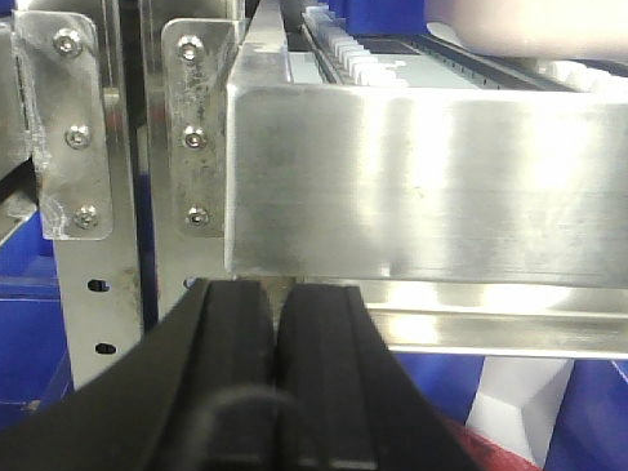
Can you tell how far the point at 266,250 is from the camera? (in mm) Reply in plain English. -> Its depth is about 224 mm.
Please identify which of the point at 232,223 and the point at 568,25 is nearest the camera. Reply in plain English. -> The nearer one is the point at 232,223.
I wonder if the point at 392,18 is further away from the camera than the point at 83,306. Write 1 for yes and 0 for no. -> 1
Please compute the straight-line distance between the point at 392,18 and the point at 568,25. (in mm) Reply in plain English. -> Looks like 266 mm.
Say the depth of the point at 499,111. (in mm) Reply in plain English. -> The point at 499,111 sits about 210 mm away.
